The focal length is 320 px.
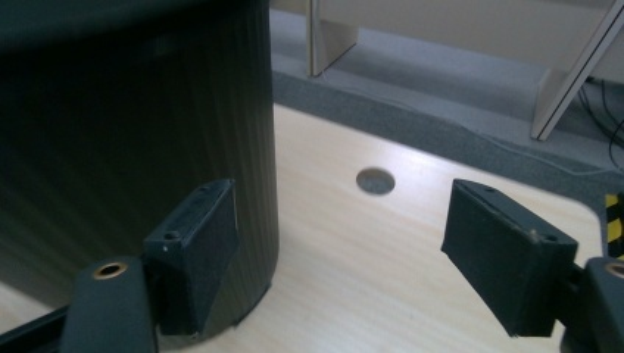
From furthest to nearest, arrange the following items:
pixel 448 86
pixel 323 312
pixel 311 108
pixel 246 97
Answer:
pixel 448 86 → pixel 311 108 → pixel 323 312 → pixel 246 97

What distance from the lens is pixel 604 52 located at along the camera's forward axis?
1144 millimetres

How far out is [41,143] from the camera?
10.8cm

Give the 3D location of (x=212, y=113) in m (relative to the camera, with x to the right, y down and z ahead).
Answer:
(-0.044, -0.028, 0.143)

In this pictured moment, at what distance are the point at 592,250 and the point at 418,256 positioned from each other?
0.611 feet

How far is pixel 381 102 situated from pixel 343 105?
202mm

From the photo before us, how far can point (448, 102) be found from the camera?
5.477ft

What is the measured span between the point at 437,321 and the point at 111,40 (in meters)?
0.311

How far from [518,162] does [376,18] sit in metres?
0.906

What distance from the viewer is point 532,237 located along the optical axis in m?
0.067

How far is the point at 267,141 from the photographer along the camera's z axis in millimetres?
204

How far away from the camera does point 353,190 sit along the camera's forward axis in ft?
1.306

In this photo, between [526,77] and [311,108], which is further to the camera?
[526,77]

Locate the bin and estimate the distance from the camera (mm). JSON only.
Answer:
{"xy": [134, 147], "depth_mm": 127}

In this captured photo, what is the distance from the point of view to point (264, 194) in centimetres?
22.6

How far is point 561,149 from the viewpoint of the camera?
1.411 metres

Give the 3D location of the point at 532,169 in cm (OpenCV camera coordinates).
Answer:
(91.7, -2.9, 132.2)

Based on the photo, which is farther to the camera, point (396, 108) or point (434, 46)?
point (434, 46)
